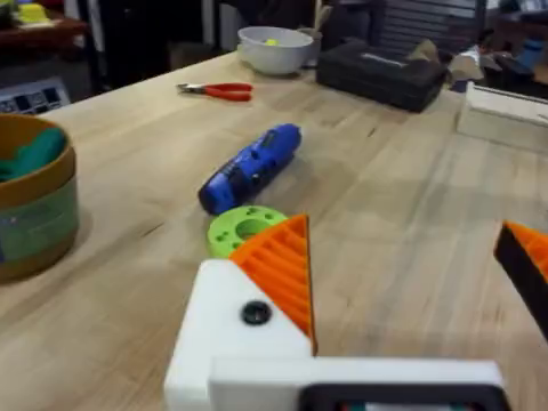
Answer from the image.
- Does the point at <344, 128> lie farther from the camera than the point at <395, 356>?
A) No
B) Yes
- B
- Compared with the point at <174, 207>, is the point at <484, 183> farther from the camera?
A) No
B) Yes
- B
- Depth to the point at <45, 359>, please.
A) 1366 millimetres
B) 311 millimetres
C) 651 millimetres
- B
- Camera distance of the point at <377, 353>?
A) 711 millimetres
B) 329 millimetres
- B
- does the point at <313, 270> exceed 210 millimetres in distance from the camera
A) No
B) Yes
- B
